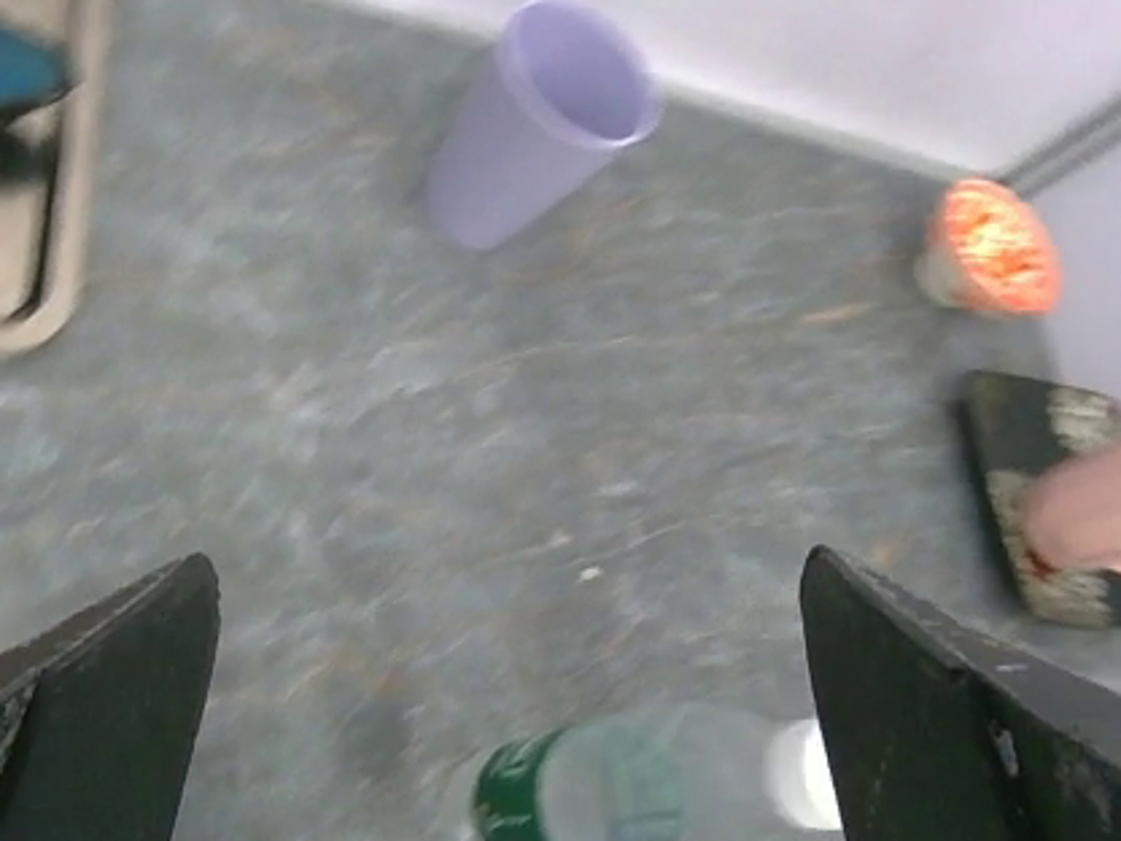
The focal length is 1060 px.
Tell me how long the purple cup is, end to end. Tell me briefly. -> Maybe 14.0 centimetres.
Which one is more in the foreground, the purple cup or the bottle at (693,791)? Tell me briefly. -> The closer one is the bottle.
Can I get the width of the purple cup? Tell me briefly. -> Something like 7.2 centimetres.
